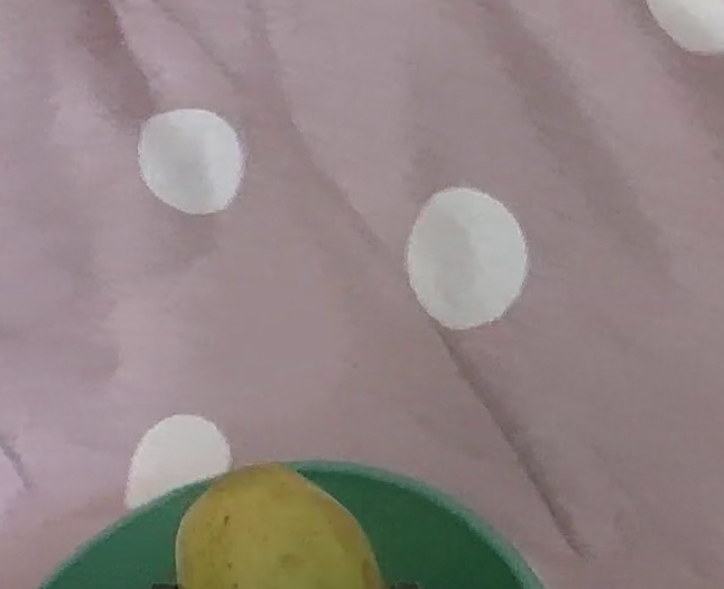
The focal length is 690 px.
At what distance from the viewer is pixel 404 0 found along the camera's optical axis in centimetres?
36.1

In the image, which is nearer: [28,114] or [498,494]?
[498,494]

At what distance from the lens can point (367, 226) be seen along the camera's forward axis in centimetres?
37.6

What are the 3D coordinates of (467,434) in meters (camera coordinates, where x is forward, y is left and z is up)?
(0.326, -0.052, -0.066)

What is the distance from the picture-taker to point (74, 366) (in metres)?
0.38

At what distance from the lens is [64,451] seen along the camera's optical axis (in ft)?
1.25

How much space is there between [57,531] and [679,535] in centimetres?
33.6

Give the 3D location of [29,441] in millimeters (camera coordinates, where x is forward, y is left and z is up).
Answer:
(374, 199, -83)

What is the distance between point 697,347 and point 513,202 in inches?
4.42

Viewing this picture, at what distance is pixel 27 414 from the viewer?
1.222ft

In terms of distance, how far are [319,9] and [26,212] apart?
0.20 m

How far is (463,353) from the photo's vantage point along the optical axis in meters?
0.34

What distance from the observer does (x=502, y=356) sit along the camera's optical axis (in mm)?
326

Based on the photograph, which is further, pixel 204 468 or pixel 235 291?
pixel 235 291

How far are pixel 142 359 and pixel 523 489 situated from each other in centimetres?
23.3

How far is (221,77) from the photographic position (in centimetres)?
40.2

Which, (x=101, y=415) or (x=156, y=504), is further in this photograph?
(x=101, y=415)

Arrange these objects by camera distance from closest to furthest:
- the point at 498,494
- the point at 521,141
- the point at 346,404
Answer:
the point at 498,494 → the point at 521,141 → the point at 346,404

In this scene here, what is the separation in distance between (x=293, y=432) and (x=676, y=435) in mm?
199

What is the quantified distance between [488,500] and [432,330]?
0.303 feet

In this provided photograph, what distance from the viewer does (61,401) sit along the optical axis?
38.1 cm

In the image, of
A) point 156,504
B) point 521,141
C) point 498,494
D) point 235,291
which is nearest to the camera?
point 156,504

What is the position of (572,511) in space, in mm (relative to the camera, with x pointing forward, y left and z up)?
(283, -94, -91)
